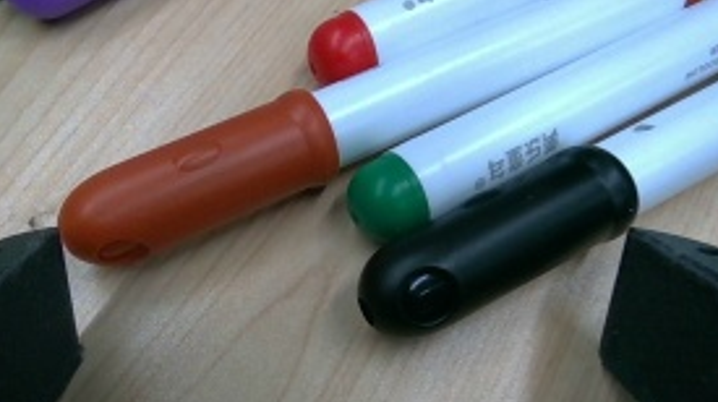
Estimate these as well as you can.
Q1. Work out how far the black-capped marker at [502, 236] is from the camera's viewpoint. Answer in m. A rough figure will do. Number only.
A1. 0.09

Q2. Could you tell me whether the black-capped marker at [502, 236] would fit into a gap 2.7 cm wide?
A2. Yes

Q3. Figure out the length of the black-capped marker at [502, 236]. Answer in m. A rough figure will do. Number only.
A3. 0.05

